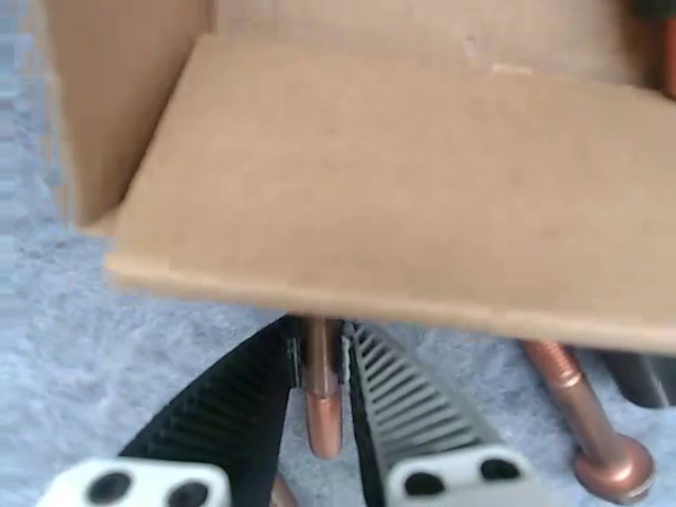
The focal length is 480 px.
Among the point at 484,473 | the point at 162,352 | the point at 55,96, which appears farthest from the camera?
the point at 162,352

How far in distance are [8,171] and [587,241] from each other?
116 millimetres

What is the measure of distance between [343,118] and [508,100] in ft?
0.097

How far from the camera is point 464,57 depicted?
8.7cm

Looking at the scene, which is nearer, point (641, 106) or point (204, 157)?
point (204, 157)

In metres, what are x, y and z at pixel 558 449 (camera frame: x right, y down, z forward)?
(0.064, 0.057, 0.139)

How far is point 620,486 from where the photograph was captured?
0.126m

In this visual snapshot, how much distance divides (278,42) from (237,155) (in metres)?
0.035

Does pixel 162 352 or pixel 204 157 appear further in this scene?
pixel 162 352

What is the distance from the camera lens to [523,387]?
0.423 feet

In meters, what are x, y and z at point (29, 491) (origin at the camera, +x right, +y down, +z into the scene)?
(-0.106, 0.082, 0.162)

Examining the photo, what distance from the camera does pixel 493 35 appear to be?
86mm

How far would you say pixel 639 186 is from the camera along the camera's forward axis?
0.069 m

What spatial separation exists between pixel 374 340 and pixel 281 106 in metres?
0.061

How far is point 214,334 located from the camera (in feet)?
0.413

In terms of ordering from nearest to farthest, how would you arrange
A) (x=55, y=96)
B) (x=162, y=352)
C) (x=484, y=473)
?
1. (x=55, y=96)
2. (x=484, y=473)
3. (x=162, y=352)

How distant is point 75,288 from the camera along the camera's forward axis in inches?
4.77

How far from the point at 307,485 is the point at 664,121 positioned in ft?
0.448

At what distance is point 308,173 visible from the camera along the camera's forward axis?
63 mm

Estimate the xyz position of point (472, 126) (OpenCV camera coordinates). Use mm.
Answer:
(21, -20, 75)

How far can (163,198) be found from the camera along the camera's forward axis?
5.8 cm

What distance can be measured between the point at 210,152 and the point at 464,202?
1.36 inches
